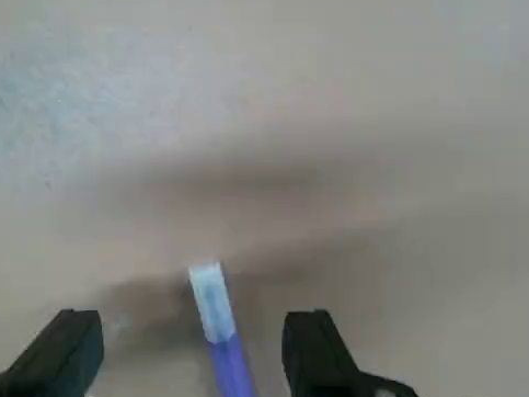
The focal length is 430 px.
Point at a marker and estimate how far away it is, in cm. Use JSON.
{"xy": [229, 364], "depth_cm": 20.8}
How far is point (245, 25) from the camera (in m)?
0.19
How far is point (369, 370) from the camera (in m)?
0.21
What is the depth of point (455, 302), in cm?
21.1
